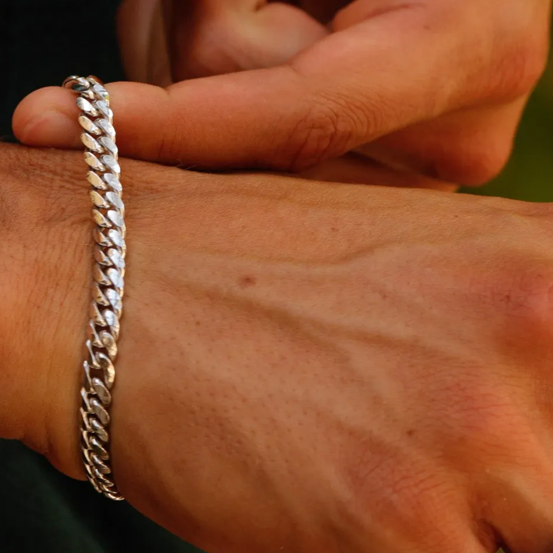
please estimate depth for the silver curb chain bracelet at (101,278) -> about 32.6 centimeters
